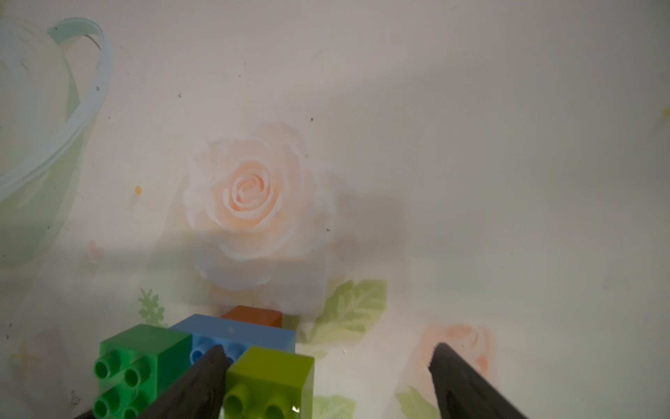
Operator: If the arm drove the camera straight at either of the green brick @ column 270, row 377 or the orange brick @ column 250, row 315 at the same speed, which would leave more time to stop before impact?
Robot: the orange brick
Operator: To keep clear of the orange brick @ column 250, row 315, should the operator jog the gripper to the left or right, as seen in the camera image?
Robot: right
